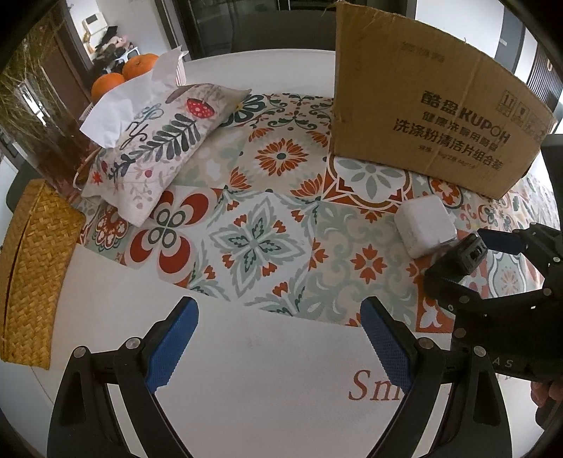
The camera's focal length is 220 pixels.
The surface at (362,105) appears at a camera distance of 0.137 metres.
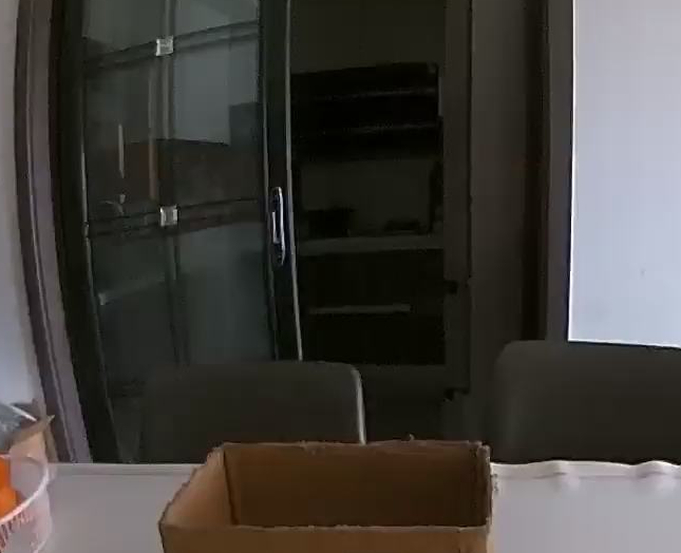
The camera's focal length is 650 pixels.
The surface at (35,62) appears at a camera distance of 1.766 metres.
